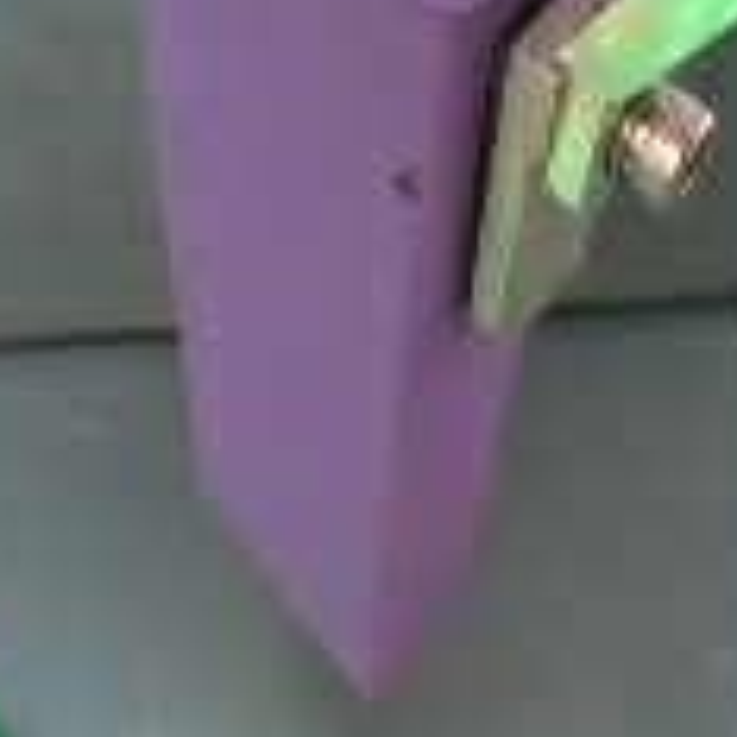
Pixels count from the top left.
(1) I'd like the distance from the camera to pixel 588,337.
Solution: 40.2 centimetres
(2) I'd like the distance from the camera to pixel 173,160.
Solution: 16.3 centimetres
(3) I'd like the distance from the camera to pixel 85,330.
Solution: 37.4 centimetres
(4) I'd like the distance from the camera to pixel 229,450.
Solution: 21.2 centimetres
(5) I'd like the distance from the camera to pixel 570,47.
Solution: 10.7 centimetres
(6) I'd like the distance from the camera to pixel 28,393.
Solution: 37.1 centimetres
